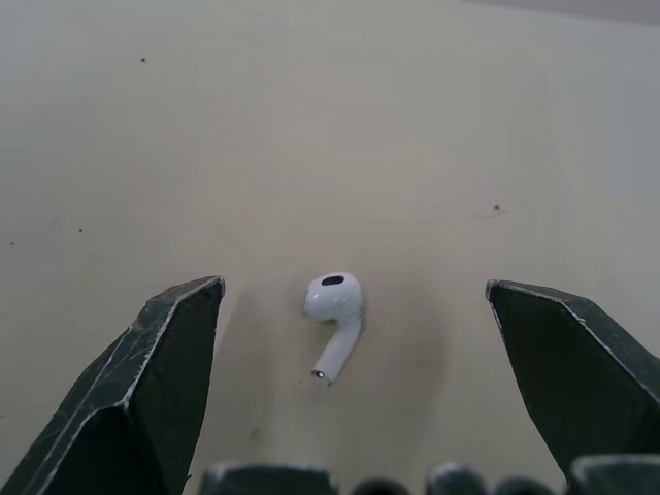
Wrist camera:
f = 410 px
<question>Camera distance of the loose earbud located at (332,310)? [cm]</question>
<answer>11.2 cm</answer>
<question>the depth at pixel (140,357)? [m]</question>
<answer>0.063 m</answer>
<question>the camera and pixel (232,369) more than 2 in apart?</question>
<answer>Yep</answer>
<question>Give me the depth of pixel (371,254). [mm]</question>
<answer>124 mm</answer>
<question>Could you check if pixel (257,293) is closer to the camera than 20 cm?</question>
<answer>Yep</answer>
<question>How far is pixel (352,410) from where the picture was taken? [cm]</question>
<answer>9.9 cm</answer>
